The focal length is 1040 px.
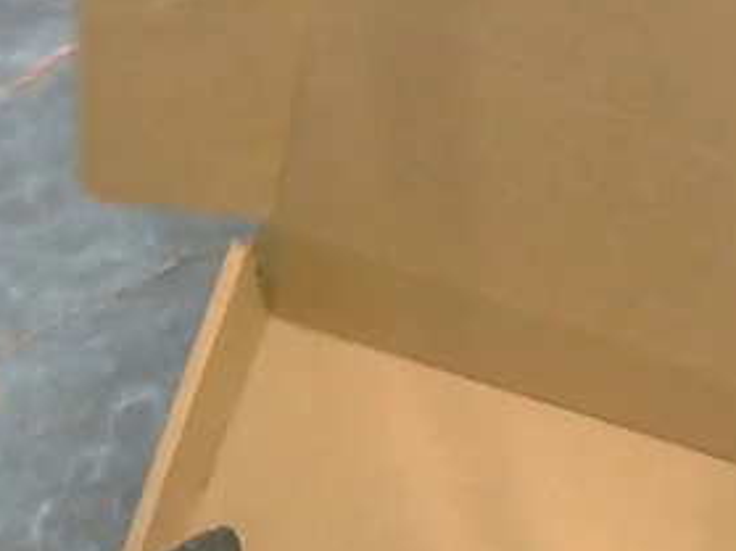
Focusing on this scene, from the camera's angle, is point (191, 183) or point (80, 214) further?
point (80, 214)

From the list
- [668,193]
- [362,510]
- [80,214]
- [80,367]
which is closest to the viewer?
[668,193]

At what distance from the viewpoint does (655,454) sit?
0.405 m

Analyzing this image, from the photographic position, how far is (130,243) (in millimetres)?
465

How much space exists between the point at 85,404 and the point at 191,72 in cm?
18.3

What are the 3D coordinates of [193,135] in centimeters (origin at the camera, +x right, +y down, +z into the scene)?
(-4.6, -3.7, 30.1)

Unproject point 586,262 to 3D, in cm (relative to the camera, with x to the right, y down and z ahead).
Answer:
(6.7, -0.4, 31.5)

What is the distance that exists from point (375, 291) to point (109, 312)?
13.7 centimetres

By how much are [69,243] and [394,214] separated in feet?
0.629

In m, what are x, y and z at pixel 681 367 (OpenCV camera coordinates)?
(0.108, 0.031, 0.346)

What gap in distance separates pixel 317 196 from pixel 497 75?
0.240ft

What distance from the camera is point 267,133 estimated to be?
0.986 feet

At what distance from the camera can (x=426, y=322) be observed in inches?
14.63

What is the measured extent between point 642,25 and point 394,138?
7.7 centimetres

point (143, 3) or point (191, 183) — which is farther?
point (191, 183)

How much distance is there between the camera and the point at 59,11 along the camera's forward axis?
53.3cm

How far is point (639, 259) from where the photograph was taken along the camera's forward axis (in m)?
0.308

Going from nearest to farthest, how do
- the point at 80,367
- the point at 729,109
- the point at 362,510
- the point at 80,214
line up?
the point at 729,109, the point at 362,510, the point at 80,367, the point at 80,214

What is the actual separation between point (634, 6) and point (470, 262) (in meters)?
0.104

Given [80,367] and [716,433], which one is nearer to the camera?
[716,433]

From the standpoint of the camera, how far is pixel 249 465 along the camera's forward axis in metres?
0.385

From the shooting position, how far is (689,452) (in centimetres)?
40.8

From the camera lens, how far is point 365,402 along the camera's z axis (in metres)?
0.399
